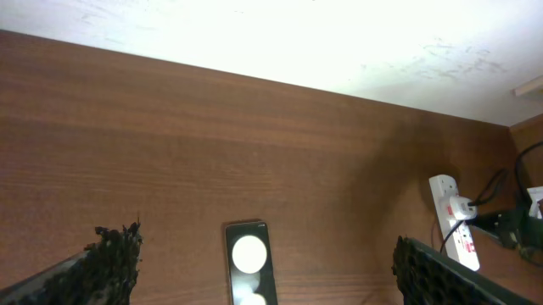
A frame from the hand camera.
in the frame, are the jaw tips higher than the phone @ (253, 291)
yes
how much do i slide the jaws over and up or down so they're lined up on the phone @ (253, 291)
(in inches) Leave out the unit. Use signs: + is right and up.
(-1.1, -11.9)
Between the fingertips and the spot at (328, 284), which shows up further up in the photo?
the fingertips
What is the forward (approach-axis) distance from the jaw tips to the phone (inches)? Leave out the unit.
8.3
